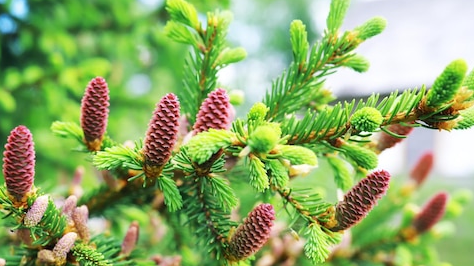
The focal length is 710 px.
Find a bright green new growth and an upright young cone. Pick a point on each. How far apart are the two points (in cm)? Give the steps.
Bright green new growth: at (447, 84), depth ≈ 33.7 cm
Upright young cone: at (161, 135), depth ≈ 36.9 cm
Difference across the image ≈ 13.8 cm
Depth difference = 36.9 - 33.7 = 3.2 cm
Straight-line distance = sqrt(difference across the image^2 + depth difference^2) = sqrt(13.8^2 + 3.2^2) = 14.2 cm
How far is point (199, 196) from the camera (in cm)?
40.1
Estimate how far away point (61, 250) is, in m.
0.387
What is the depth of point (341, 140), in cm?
37.9
